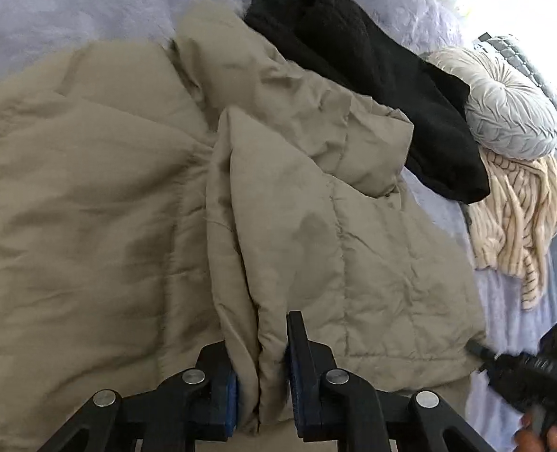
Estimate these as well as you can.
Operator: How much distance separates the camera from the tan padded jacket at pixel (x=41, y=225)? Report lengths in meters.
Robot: 0.091m
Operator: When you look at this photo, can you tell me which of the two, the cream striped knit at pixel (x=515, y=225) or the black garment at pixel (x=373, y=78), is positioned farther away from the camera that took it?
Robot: The cream striped knit
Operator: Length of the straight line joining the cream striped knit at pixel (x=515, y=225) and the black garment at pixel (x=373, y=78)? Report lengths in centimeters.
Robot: 41.8cm
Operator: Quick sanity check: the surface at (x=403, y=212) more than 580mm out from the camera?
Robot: No
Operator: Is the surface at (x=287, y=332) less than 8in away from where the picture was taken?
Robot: Yes
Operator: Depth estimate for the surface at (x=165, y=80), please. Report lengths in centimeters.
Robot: 15.5cm
